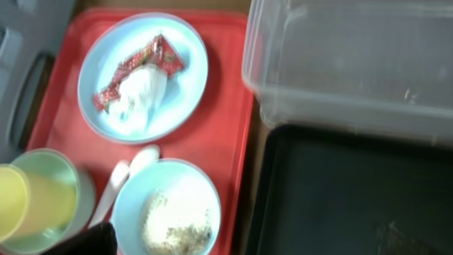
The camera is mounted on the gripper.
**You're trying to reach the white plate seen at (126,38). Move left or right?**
left

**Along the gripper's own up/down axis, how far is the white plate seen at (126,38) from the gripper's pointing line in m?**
0.036 m up

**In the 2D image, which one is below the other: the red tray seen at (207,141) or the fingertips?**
the fingertips

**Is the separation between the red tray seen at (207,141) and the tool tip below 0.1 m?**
no

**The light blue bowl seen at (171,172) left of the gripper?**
yes

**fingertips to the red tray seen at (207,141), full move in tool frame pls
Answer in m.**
0.051 m left / 0.080 m down / 0.240 m forward

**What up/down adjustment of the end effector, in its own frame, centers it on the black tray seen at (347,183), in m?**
0.107 m down

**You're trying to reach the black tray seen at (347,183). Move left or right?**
right

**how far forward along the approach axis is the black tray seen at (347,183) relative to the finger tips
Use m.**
approx. 0.188 m

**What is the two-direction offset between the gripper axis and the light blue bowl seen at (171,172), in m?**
0.085 m left / 0.093 m down

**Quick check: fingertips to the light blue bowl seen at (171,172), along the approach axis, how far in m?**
approx. 0.187 m

